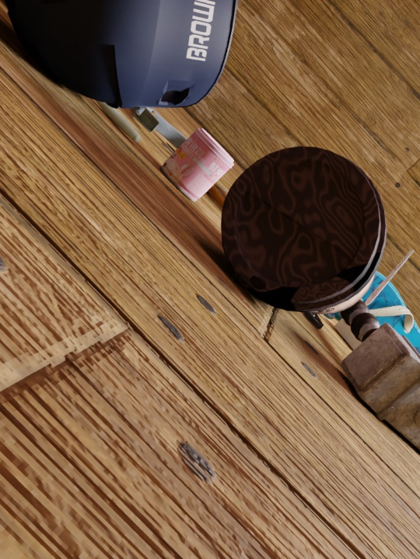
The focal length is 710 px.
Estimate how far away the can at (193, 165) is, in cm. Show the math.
Edges: (218, 143), (176, 186)
Physical size ~ 8.0 cm
Apparent size = sqrt((218 - 176)**2 + (186 - 143)**2) = 60 px
Distance from the camera = focal length * physical size / apparent size = 710 * 8.0 / 60 = 94.7 cm
